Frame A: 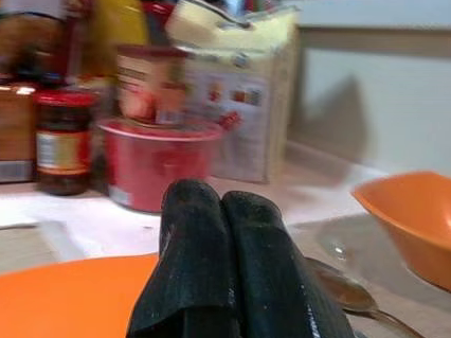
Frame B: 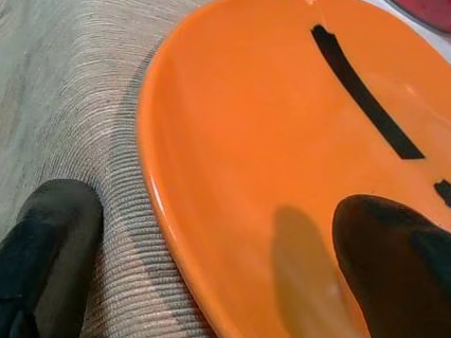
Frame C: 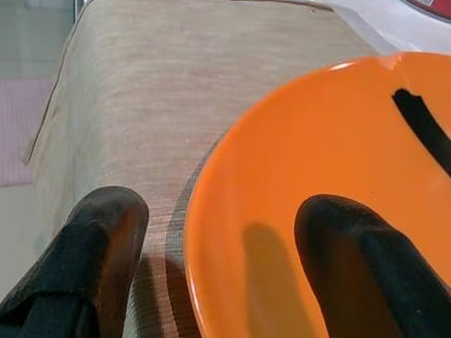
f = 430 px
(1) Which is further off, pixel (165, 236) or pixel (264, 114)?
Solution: My answer is pixel (264, 114).
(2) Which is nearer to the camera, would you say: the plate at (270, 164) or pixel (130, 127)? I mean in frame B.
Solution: Pixel (130, 127) is the nearer one.
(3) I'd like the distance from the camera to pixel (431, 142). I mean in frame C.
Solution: It's roughly 20 cm from the lens.
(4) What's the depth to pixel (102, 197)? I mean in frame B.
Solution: Estimated at 10 cm.
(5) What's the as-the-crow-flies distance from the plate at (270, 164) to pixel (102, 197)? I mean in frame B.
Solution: 6 cm or so.
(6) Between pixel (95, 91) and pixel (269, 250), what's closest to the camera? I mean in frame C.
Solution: Pixel (269, 250) is closer to the camera.
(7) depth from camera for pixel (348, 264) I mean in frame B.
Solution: 10 cm.
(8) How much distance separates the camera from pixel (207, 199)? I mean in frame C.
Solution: I'd say 13 cm.
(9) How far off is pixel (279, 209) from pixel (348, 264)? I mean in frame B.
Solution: Around 3 cm.
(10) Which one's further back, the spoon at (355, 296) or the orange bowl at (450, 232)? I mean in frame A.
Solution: The orange bowl is the more distant one.
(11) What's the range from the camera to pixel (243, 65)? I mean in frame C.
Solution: Approximately 23 cm.
